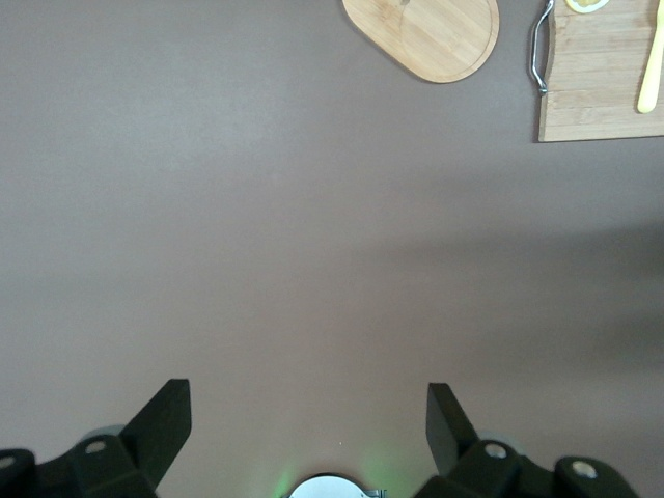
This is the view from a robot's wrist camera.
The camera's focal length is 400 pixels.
**Question:** Distance of the spot at pixel (583, 420) from the lens, in mm? Tell me briefly.
**Answer:** Estimated at 679mm.

**Question:** How much distance separates the camera from the spot at pixel (153, 256), in mm? Tell me briefly.
**Answer:** Estimated at 607mm.

**Question:** What distance is the spot at pixel (209, 55) from the camera at, in mm? Tell me briefly.
**Answer:** About 535mm from the camera.

